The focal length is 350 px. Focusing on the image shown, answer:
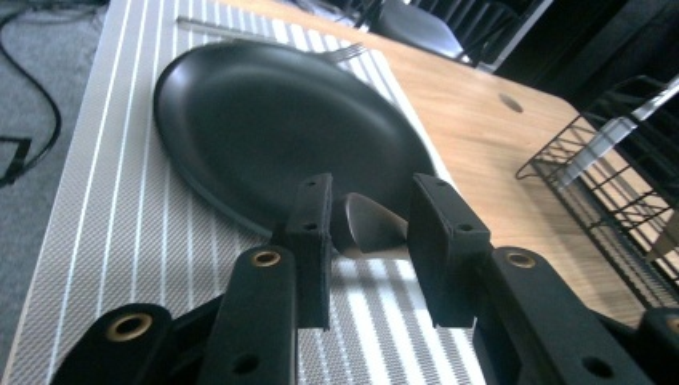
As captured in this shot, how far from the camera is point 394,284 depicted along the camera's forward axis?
9.10 inches

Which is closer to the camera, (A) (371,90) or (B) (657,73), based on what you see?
(A) (371,90)

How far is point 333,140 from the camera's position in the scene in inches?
11.45

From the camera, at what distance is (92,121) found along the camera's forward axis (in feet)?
0.70

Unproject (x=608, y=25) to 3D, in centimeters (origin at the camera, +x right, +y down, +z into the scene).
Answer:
(102.5, -64.2, 131.9)

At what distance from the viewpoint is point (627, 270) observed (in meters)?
0.37

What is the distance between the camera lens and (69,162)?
19.1cm

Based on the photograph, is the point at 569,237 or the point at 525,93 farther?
the point at 525,93

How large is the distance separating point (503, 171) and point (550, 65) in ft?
4.33

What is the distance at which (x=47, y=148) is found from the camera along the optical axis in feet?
2.73

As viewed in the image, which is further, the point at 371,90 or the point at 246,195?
the point at 371,90

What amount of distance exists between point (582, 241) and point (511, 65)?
1.43 metres

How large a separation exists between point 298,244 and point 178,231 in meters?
0.14

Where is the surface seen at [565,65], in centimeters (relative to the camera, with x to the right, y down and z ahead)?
(93.7, -52.9, 142.7)

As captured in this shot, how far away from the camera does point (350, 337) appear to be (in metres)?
0.20

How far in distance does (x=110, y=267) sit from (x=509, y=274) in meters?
0.18

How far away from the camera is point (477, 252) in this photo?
7.4 centimetres
